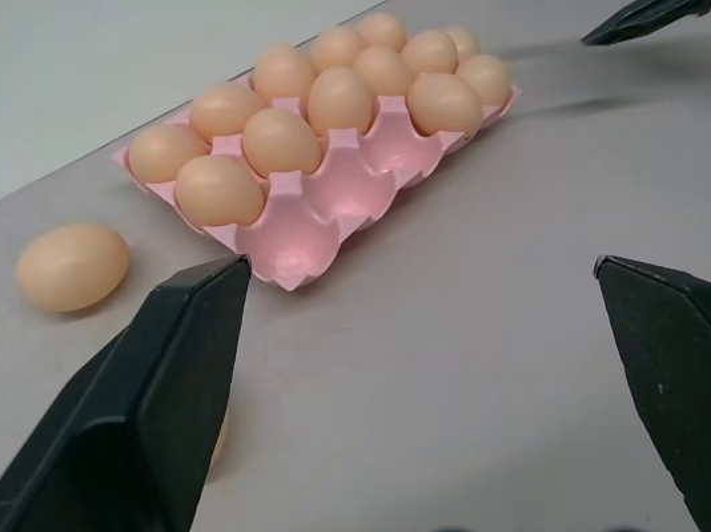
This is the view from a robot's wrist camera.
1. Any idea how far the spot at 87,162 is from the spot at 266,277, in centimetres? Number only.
15.8
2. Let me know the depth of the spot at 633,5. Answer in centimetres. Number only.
33.8
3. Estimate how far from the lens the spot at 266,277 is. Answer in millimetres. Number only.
253
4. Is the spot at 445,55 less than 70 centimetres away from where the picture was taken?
yes
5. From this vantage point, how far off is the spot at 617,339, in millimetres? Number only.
96
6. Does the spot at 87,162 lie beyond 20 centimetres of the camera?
yes
